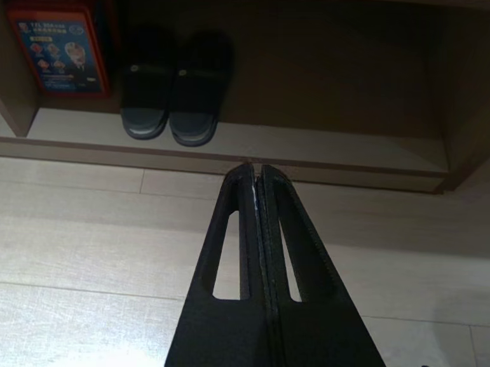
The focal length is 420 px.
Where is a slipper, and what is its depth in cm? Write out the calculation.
Location: (208, 54)
Edge pixels: (174, 82), (224, 93)
Apparent size = √((224 - 174)² + (93 - 82)²) = 51 px
Actual size ≈ 9.9 cm
Distance = focal length × actual size / apparent size = 420 × 9.9 / 51 = 81.5 cm
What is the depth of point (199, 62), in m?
0.812
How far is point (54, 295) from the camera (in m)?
0.701
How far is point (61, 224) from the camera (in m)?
0.763
